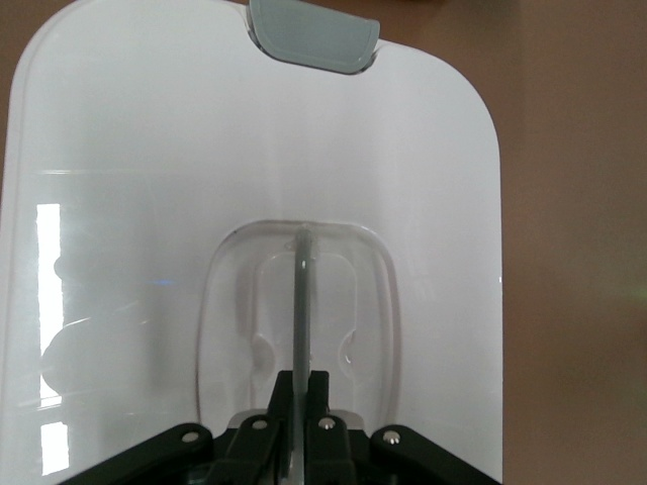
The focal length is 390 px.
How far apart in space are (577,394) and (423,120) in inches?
15.07

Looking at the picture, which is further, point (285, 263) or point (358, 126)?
point (358, 126)

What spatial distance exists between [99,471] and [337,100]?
8.09 inches

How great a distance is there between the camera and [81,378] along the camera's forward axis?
0.177 meters

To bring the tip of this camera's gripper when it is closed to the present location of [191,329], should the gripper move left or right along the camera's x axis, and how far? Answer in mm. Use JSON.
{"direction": "left", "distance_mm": 59}

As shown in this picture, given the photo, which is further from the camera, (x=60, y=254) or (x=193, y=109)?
(x=193, y=109)

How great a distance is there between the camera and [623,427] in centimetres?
46.1

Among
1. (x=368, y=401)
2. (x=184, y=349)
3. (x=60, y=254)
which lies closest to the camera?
(x=60, y=254)

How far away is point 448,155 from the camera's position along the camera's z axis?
240mm

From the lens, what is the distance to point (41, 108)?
0.584ft

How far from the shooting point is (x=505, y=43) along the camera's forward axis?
39.2 cm

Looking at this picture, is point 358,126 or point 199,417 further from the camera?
point 358,126

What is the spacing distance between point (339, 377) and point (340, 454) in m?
0.119

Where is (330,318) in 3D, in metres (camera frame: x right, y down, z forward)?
(0.002, 0.040, 0.219)

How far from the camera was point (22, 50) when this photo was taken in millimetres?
233

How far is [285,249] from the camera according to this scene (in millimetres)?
211

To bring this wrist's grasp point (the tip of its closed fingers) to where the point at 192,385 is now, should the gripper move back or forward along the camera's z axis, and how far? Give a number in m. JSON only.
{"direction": "forward", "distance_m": 0.032}

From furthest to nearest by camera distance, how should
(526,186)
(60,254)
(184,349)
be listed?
(526,186) → (184,349) → (60,254)

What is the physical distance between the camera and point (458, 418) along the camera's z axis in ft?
0.740

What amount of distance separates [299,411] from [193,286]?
0.090 metres

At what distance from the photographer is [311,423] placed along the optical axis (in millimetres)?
119

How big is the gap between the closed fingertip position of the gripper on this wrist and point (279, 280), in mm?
63

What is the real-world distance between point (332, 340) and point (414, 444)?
0.113 metres

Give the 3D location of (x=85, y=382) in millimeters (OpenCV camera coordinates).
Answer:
(-110, 62, 178)

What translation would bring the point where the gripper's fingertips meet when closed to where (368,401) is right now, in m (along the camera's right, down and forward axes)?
(0.034, 0.026, 0.057)

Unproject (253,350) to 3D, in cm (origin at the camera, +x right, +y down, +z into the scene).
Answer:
(-3.8, 5.3, 20.2)

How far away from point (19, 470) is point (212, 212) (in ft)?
0.446
